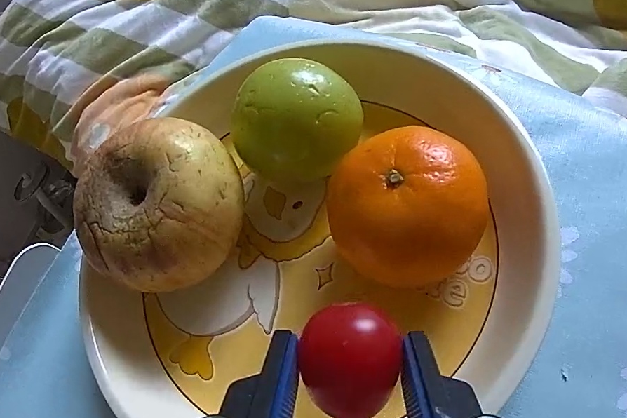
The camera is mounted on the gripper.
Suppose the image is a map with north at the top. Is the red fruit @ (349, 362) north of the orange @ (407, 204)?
no
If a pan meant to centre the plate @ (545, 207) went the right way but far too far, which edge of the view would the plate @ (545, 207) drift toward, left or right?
left
